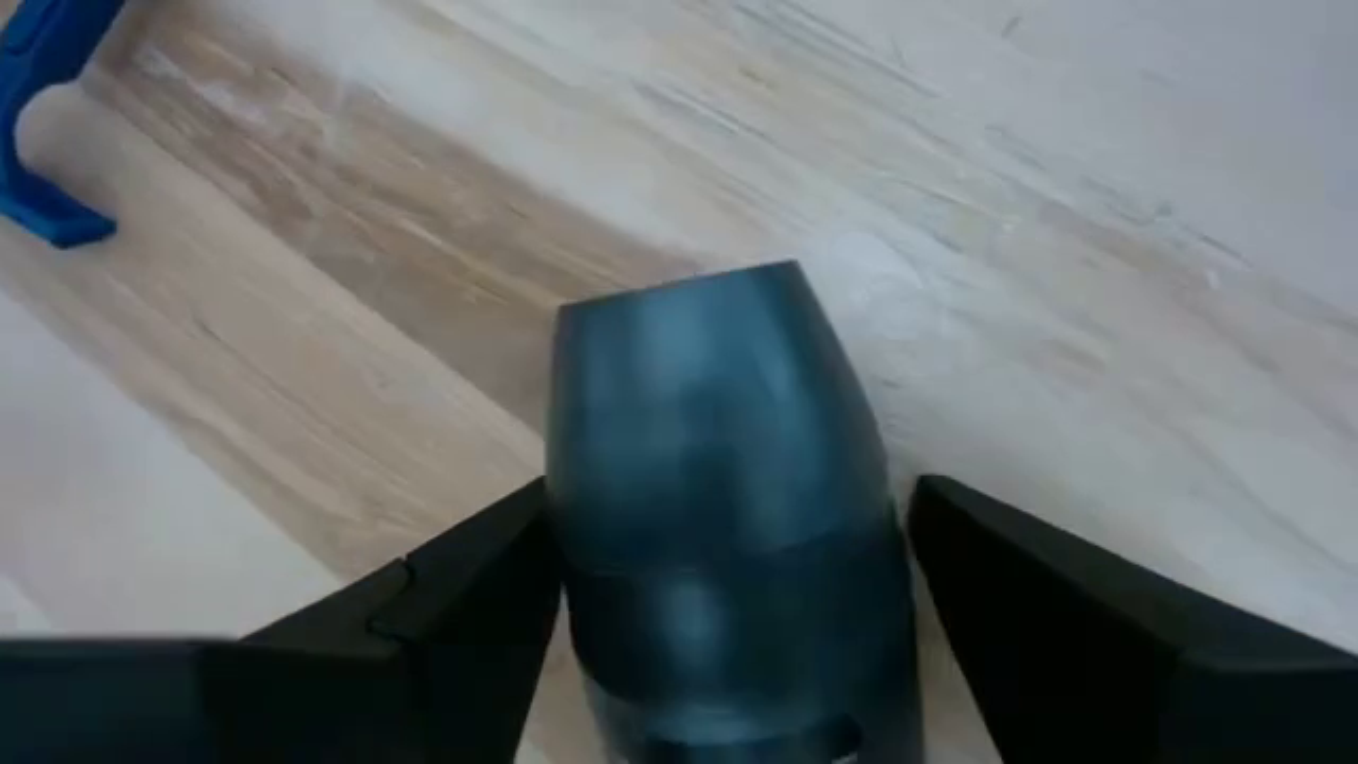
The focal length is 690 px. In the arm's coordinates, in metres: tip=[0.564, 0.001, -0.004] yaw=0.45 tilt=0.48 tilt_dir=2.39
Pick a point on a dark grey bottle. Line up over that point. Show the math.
Dark grey bottle: at (724, 516)
Where the gripper would land: (746, 504)
Offset right in the image ≈ 0.001 m
Offset up in the image ≈ 0.002 m
Image right, in the arm's axes = (cos(yaw), sin(yaw)) = (cos(0.45), sin(0.45)) = (0.900, 0.435)
Image up, in the arm's axes = (-sin(yaw), cos(yaw)) = (-0.435, 0.900)
Move = offset right · image right + offset up · image up = 0.001 · (0.900, 0.435) + 0.002 · (-0.435, 0.900) = (0.000, 0.002) m
New position = tip + move = (0.564, 0.001) + (0.000, 0.002) = (0.564, 0.003) m
Length of the move = √(0.000² + 0.002²) = 0.002 m
Lined up before the move (within 0.02 m)? 0.002 < 0.02, so yes
